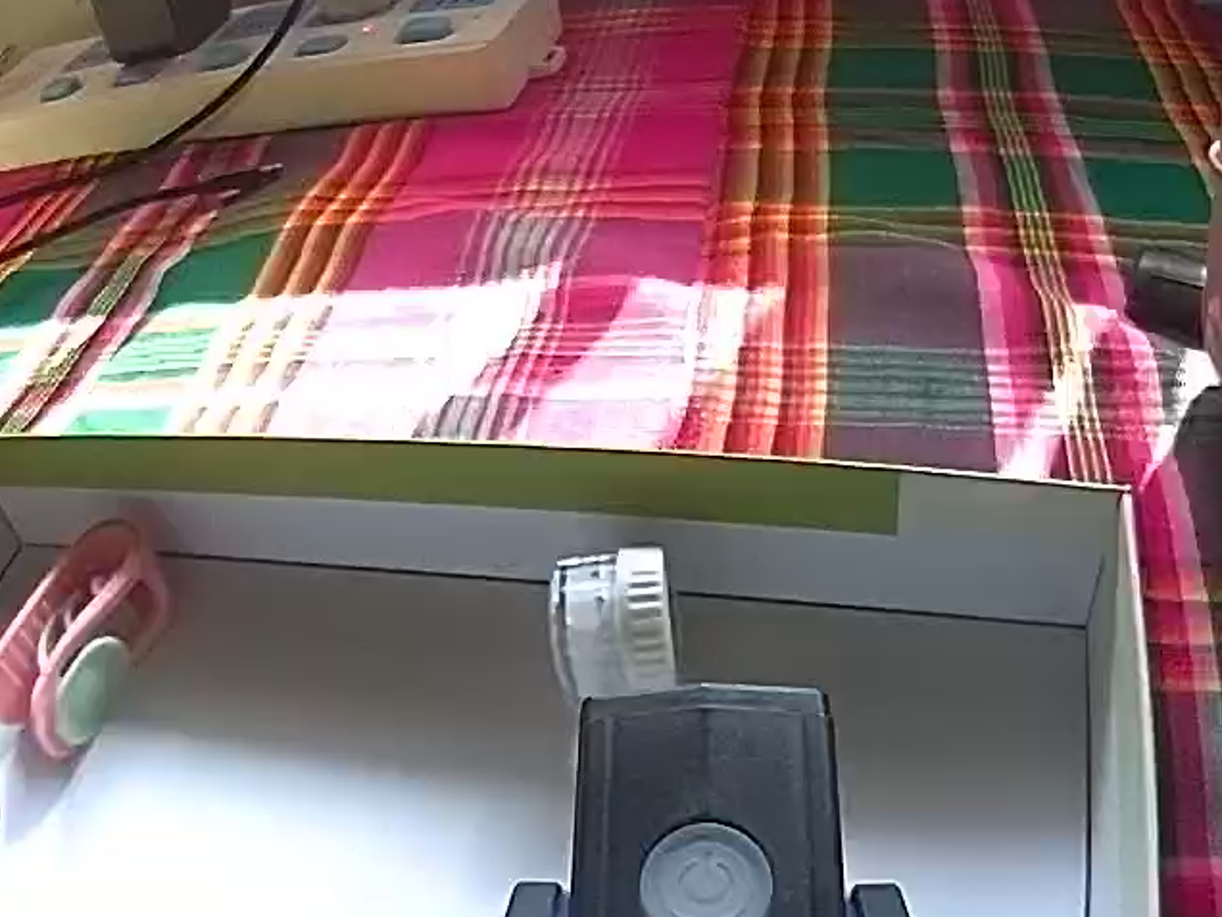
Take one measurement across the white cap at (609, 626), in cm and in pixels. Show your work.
True size ~ 2.0 cm
Opposite edges: (550, 636), (674, 617)
Apparent size = sqrt((674 - 550)**2 + (636 - 617)**2) = 125 px
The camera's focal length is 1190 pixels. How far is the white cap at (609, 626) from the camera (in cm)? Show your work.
Depth = focal length * true size / apparent size = 1190 * 2.0 / 125 = 19.0 cm
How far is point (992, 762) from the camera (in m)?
0.188
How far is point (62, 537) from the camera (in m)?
0.242
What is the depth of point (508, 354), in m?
0.272
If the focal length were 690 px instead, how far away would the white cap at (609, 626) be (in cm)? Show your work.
Depth = focal length * true size / apparent size = 690 * 2.0 / 125 = 11.0 cm
